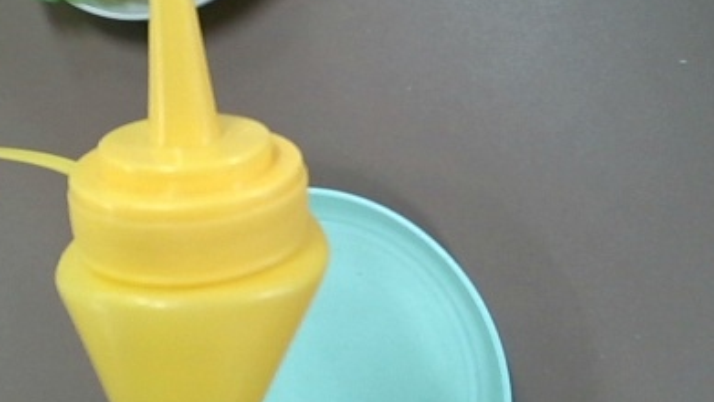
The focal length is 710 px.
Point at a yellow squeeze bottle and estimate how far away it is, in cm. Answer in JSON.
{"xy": [194, 262], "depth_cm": 10.1}
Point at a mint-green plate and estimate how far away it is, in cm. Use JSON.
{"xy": [393, 393], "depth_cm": 34.5}
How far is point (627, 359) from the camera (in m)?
0.32
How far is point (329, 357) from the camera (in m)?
0.36
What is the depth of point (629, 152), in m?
0.32
